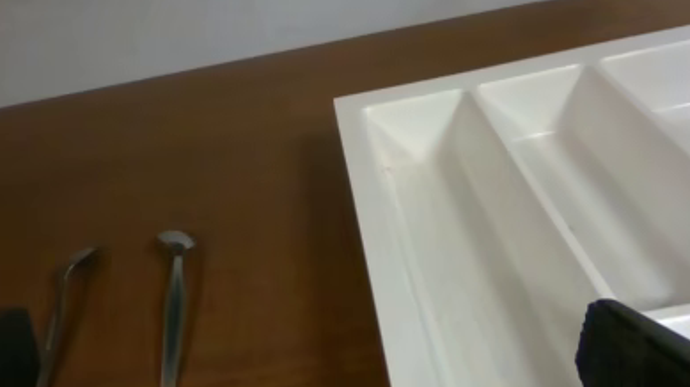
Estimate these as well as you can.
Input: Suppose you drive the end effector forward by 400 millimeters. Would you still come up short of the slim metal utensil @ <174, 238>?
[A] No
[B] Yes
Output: [A]
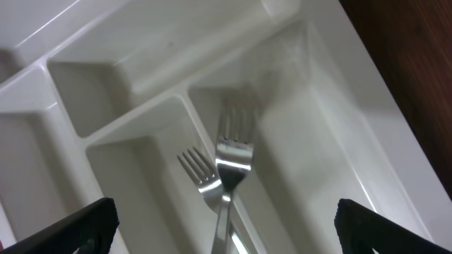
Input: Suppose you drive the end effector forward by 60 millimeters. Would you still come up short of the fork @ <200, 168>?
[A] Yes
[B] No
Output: [A]
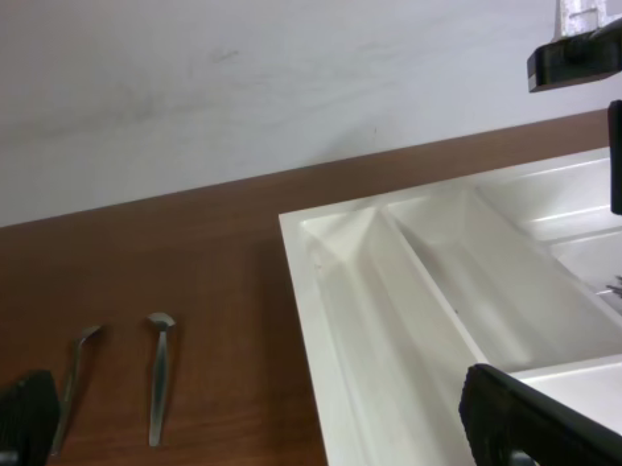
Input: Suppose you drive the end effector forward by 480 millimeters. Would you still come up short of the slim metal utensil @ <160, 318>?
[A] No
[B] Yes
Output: [A]
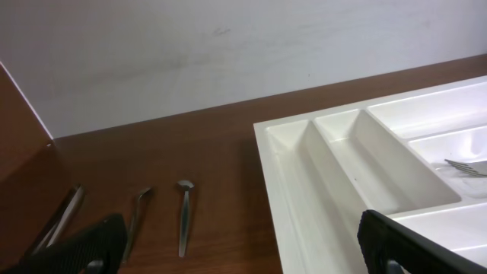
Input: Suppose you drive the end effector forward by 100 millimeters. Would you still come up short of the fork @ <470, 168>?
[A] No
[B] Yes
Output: [B]
